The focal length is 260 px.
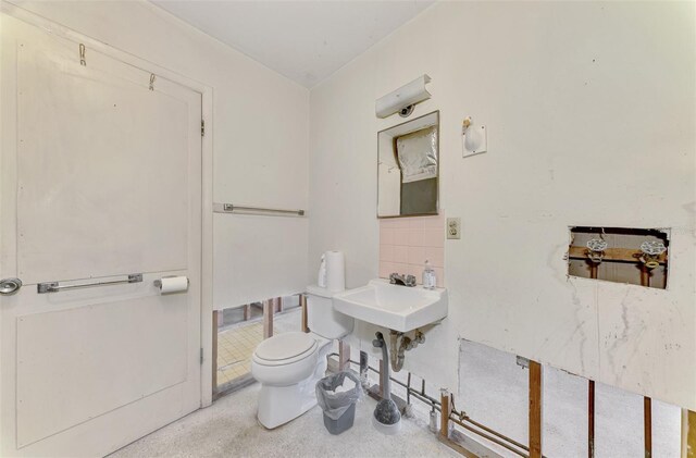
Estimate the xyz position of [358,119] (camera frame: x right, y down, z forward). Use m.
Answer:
(0.08, -0.80, 1.91)

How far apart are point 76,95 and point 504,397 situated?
2589 millimetres

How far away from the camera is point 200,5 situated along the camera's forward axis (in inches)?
59.6

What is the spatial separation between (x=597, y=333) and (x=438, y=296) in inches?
24.0

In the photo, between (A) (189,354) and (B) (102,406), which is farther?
(A) (189,354)

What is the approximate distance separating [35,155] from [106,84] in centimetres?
49

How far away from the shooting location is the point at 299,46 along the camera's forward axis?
1812 mm

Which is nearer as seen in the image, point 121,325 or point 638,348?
point 638,348

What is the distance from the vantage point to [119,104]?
1.42 metres

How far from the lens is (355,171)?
1.93 m

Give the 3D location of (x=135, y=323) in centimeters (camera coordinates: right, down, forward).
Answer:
(-120, 53, 148)

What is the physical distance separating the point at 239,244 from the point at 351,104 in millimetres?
1326

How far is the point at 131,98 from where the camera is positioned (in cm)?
145

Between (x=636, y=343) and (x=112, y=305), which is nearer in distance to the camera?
(x=636, y=343)

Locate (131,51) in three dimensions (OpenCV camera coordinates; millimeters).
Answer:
(-1206, -986, 1453)

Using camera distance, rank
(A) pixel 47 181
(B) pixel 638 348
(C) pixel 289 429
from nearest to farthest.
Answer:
(B) pixel 638 348, (A) pixel 47 181, (C) pixel 289 429

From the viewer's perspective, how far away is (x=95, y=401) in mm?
1351

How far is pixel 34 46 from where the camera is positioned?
1190 millimetres

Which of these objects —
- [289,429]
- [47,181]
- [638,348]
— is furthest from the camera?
[289,429]

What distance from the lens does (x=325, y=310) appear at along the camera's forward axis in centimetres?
190

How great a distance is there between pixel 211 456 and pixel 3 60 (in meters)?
2.08

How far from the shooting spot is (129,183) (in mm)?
1447

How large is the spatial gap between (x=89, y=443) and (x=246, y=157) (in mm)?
1814
